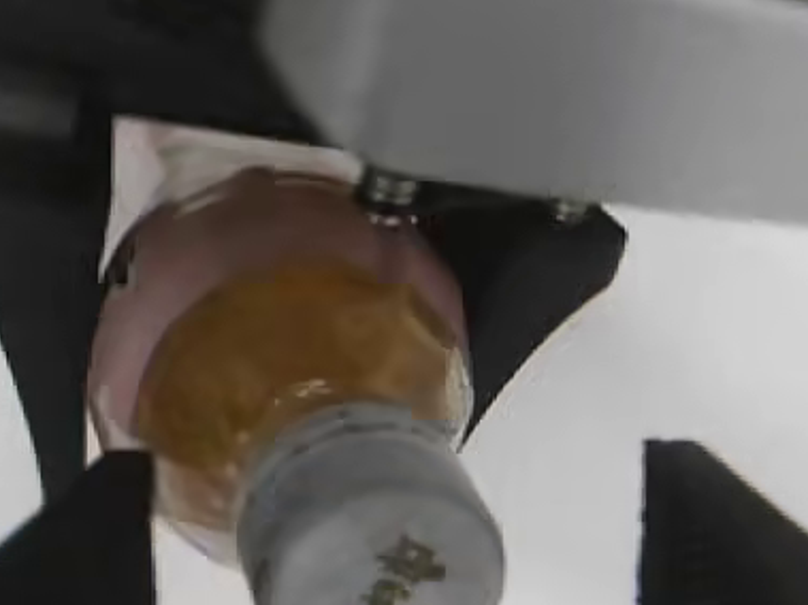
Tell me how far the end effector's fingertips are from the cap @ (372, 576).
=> 6 mm
